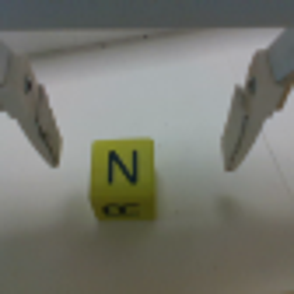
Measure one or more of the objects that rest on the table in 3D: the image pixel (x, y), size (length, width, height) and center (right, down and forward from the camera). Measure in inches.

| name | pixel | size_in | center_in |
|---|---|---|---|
| yellow letter cube | [120, 169] | [1.4, 1.3, 1.3] | [-0.5, 0.8, 8.1] |

